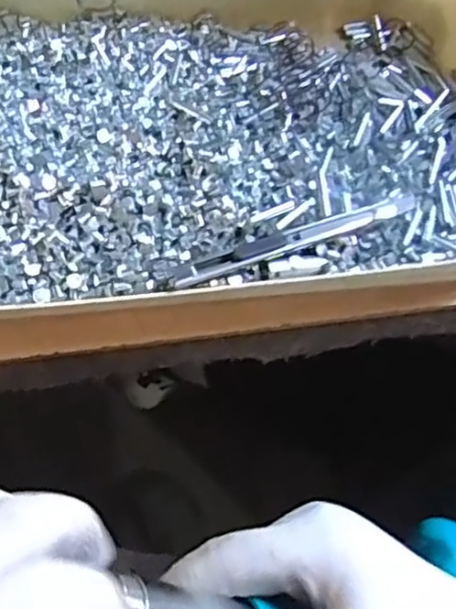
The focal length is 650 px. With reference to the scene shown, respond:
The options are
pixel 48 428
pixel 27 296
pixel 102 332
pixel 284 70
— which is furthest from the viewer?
pixel 48 428

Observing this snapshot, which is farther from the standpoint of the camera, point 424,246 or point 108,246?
point 424,246

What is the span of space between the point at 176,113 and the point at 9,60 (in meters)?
0.11

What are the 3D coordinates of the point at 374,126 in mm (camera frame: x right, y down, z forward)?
(87, -106, 388)

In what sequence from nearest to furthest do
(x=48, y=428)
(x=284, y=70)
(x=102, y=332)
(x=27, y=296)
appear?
(x=27, y=296) < (x=102, y=332) < (x=284, y=70) < (x=48, y=428)

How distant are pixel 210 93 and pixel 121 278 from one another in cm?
13.7

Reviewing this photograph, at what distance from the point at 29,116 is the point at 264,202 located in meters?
0.14

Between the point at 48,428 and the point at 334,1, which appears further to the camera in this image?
the point at 48,428

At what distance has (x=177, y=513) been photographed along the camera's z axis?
0.89 m

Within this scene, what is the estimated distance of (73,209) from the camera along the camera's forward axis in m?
0.32

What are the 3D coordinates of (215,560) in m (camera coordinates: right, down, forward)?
(-0.006, 0.098, 0.271)

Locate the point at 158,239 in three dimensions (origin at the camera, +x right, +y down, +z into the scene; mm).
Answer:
(-35, -33, 323)

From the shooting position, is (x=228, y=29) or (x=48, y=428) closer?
(x=228, y=29)

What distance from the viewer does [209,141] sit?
356 mm

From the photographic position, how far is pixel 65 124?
35.4cm

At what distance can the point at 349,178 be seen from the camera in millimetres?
367

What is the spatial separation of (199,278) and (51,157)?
106 millimetres

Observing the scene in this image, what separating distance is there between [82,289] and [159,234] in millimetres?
48

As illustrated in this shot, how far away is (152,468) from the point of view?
34.99 inches

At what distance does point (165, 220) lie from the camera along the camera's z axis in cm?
32.8

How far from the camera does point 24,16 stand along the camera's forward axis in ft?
1.25

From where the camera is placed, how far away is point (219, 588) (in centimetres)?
26.8

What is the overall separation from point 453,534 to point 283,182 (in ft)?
0.79
